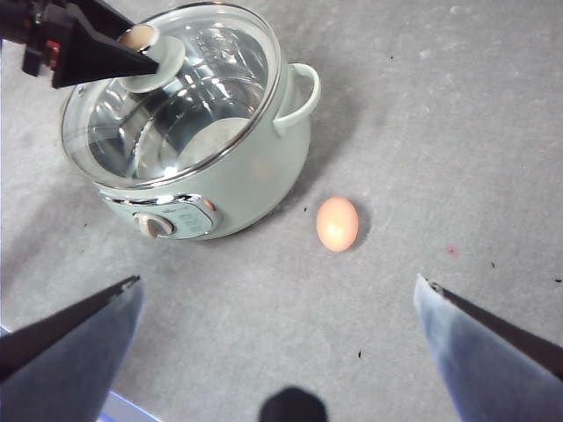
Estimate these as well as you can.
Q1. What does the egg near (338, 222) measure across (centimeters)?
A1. 4.3

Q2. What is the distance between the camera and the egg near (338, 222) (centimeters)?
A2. 39.1

